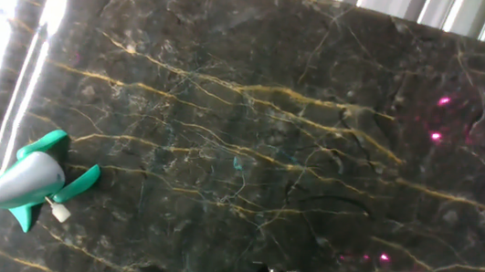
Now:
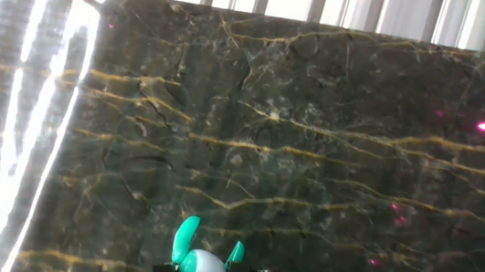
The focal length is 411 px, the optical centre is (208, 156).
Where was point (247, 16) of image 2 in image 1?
out of view
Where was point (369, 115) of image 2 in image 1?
[222, 58]
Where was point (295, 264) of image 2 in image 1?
[135, 204]
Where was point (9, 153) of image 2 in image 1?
out of view
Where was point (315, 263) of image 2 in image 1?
[154, 205]
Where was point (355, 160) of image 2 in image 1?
[204, 103]
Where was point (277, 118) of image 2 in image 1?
[132, 51]
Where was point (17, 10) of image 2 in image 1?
out of view
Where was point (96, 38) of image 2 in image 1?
out of view
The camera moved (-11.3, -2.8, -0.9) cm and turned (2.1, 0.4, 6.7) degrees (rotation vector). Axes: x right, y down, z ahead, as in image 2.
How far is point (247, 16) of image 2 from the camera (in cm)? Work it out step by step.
Match in image 1: out of view, so can't triangulate
Depth by eye: about 30.3 cm
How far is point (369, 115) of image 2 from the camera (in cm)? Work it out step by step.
Match in image 1: (222, 58)
Lens distortion: small
With the camera's turn undone = (222, 58) rotated by (-2.1, -0.4, -6.7) degrees = (208, 73)
Disparity in x = 208 - 369 = -161 px
Pixels from centre = 208 - 208 = 0 px
Depth = (focal length * move right - pixels from centre * move ahead) / disparity = (411 * (-11.3) - 0 * (-0.9)) / (-161) = (-4644.3 - 0) / (-161) = -4644.3 / (-161) = 28.8 cm
